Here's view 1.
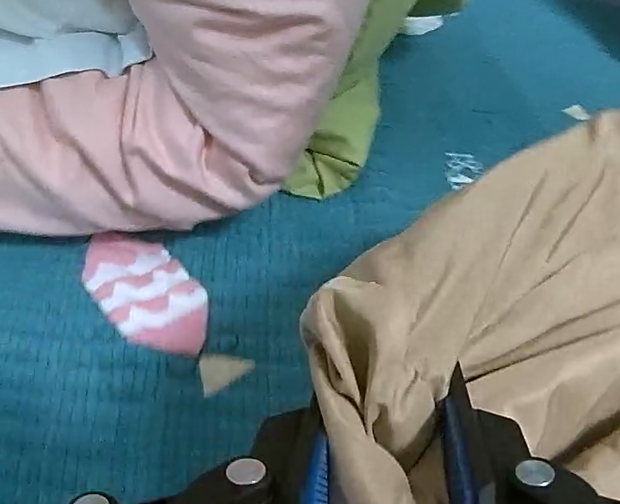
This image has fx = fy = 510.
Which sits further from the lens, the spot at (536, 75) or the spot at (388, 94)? spot at (536, 75)
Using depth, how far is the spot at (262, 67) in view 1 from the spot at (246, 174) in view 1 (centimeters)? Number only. 5.6
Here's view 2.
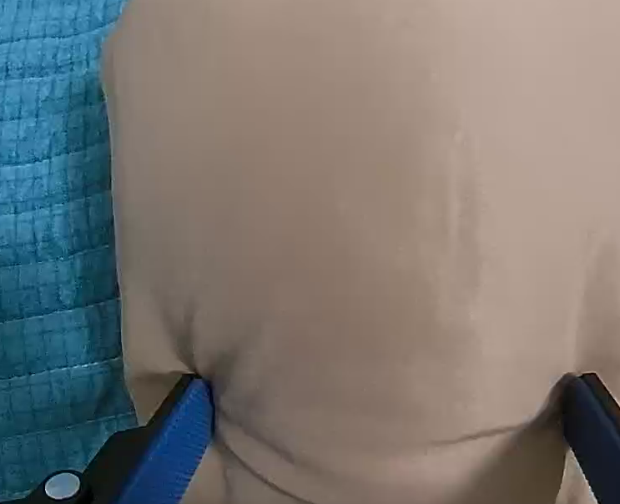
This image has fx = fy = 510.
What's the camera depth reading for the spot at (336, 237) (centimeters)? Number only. 9.5
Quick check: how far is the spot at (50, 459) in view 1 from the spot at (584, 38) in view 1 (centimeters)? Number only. 77.4
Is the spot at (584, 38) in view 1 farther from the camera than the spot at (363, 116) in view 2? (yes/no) Yes
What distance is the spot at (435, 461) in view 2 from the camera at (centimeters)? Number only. 9.6
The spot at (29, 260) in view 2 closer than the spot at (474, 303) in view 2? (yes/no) No
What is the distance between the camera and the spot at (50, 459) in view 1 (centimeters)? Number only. 21.5
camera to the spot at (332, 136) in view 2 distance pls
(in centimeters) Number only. 9.3
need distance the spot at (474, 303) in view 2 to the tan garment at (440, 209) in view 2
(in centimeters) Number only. 1.9
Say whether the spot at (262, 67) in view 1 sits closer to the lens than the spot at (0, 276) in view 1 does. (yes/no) Yes
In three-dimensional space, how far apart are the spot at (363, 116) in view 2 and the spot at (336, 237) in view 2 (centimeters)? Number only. 2.3
